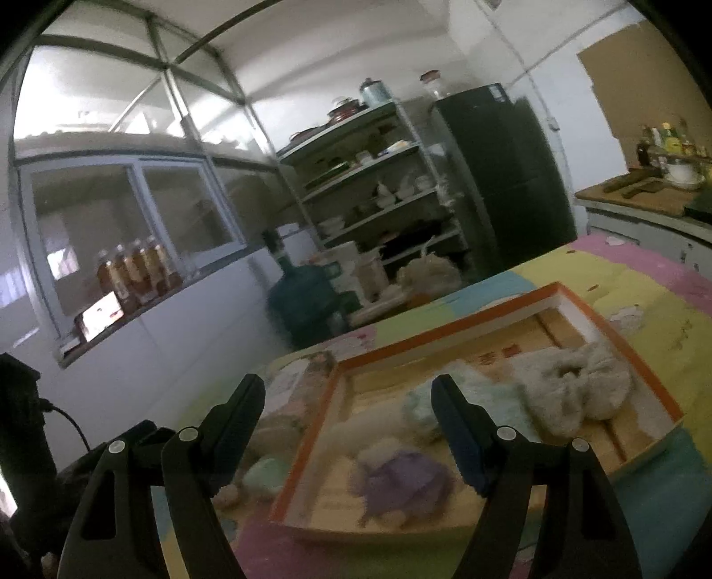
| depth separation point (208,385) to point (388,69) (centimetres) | 101.1 |
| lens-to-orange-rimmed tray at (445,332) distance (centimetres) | 30.0 |
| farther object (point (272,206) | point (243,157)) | point (272,206) |
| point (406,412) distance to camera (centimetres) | 21.7 |
